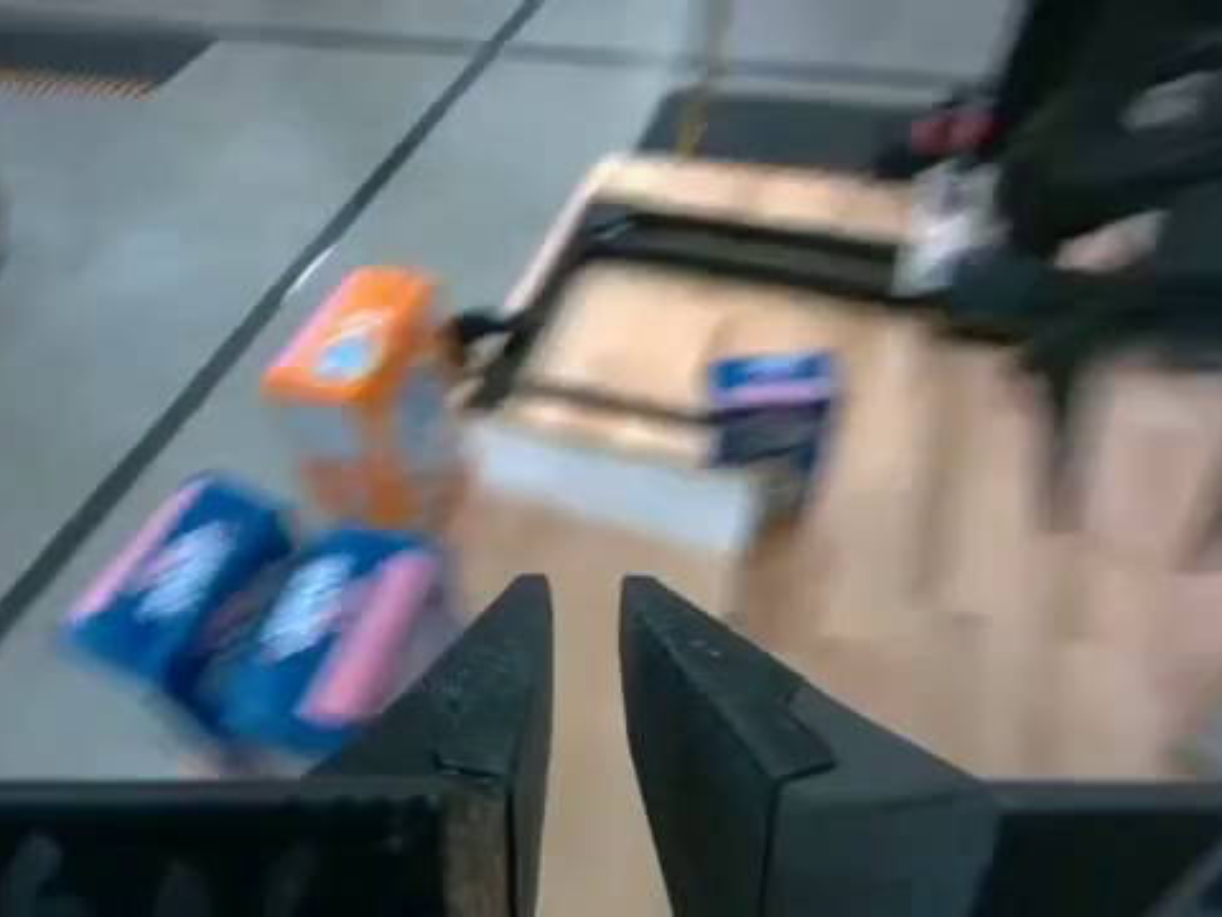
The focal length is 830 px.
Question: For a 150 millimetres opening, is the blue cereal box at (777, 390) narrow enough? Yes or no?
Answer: Yes

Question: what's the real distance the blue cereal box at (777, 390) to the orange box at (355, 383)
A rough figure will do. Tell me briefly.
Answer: Around 272 millimetres.

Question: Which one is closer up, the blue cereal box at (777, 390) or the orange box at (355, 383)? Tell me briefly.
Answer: I'd say the orange box.

